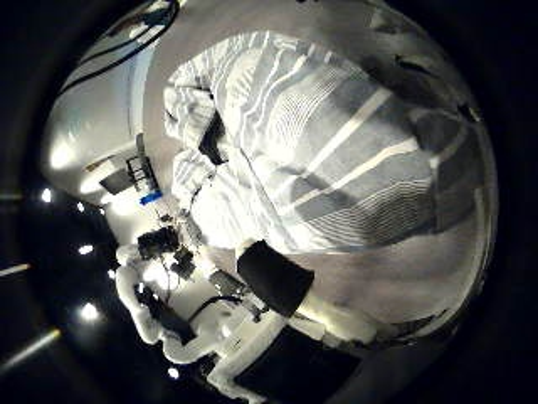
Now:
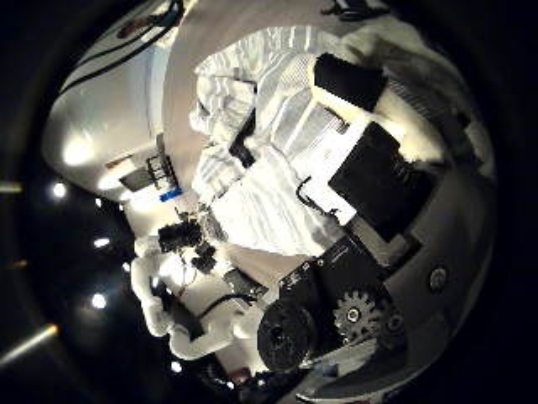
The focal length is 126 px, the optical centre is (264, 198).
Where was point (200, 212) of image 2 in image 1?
[179, 219]
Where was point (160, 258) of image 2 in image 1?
[141, 266]
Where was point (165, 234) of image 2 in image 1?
[144, 242]
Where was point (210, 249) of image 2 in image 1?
[189, 254]
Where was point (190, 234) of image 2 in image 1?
[168, 241]
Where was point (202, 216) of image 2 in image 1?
[180, 222]
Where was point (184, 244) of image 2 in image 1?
[163, 251]
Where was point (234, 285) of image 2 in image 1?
[220, 286]
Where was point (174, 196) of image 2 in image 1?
[153, 198]
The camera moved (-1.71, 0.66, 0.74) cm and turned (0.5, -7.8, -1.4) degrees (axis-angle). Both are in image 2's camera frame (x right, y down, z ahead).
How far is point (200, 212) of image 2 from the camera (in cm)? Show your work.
Match in image 1: (179, 219)
Lens distortion: too large to triangulate
Estimated depth ≈ 42.1 cm
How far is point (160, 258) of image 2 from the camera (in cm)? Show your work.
Match in image 1: (141, 266)
Lens distortion: too large to triangulate
Estimated depth ≈ 341.5 cm
